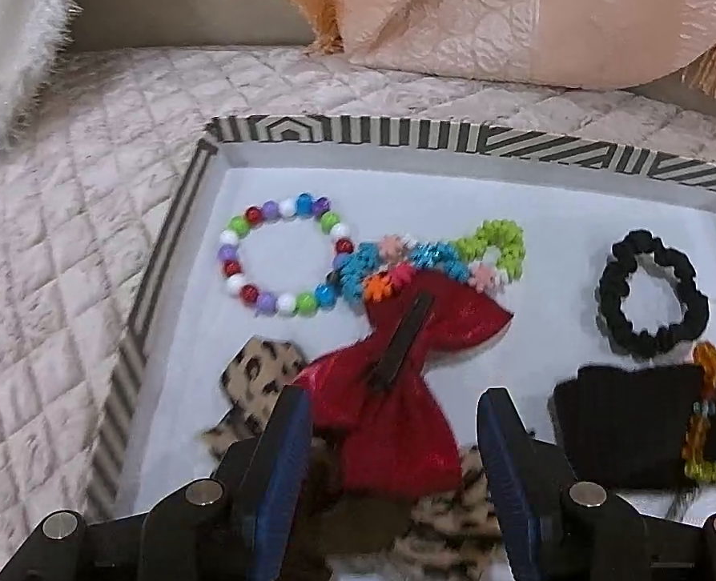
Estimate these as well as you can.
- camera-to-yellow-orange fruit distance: Yellow-orange fruit not found.
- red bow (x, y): (400, 394)
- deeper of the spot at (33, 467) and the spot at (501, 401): The spot at (33, 467).
